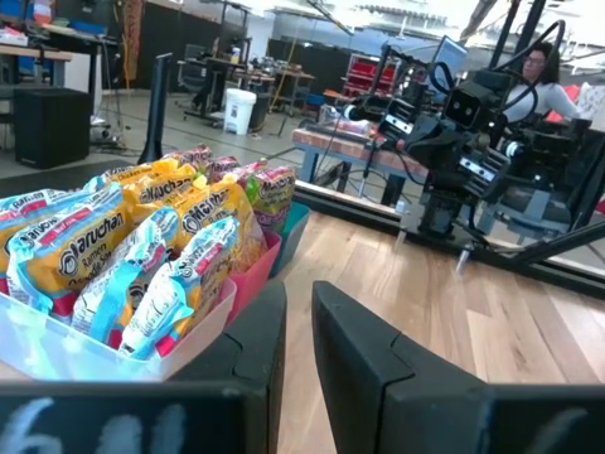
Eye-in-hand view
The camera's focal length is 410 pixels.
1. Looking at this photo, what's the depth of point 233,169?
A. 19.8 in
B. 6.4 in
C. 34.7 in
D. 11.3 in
A
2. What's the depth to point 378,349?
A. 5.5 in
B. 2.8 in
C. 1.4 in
B
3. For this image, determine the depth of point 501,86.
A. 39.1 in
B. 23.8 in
B
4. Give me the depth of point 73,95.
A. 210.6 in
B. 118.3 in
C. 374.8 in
B
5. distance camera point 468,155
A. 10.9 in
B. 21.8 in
B
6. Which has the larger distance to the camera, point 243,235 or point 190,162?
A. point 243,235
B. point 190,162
B
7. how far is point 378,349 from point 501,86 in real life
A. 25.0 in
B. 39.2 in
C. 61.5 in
A
